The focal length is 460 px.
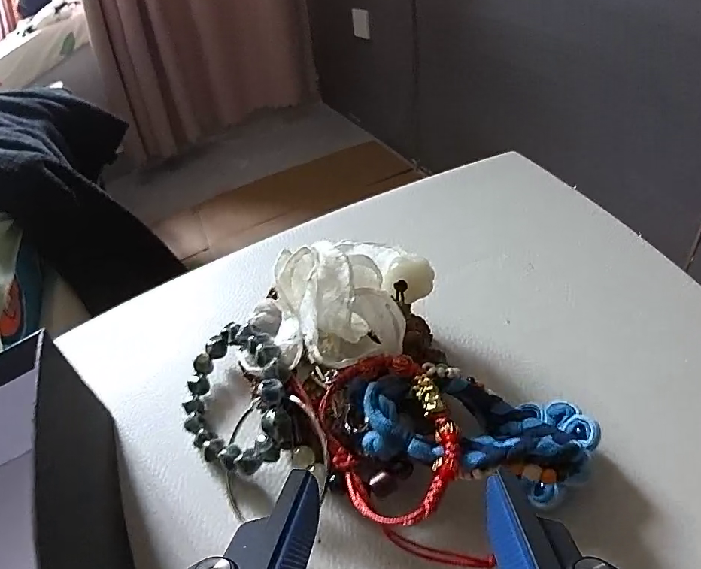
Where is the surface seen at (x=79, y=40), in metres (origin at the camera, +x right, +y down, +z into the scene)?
(-0.886, -0.825, 1.165)

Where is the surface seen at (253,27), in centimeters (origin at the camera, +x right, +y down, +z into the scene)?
(-33.0, -84.6, 132.3)

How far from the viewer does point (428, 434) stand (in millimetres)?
134

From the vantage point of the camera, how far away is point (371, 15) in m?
1.08

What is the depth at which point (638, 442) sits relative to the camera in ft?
0.47

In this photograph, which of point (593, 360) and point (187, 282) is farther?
point (187, 282)

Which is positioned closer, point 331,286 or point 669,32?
point 331,286

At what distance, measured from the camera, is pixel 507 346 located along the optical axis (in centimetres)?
18.6

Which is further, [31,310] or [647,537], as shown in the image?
[31,310]

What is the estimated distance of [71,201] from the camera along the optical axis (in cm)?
61.7

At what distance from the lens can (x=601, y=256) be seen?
0.708 feet

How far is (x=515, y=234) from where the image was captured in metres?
0.24

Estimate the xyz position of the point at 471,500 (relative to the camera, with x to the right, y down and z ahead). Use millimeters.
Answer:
(41, 73, 141)

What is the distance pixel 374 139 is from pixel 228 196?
1.529 feet

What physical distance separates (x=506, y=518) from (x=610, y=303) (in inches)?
5.63

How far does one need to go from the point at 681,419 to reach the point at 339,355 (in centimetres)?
13.7

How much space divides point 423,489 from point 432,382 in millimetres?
39

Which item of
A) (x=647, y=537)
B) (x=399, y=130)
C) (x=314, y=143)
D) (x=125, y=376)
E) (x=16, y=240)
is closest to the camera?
(x=647, y=537)

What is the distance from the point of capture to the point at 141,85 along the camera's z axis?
1.25 meters

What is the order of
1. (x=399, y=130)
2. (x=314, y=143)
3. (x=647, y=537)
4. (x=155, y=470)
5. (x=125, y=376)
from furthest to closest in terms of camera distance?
(x=314, y=143) > (x=399, y=130) > (x=125, y=376) > (x=155, y=470) > (x=647, y=537)

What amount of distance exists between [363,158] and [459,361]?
3.811 ft

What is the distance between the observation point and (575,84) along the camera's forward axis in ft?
1.99

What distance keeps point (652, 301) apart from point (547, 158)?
62.3cm
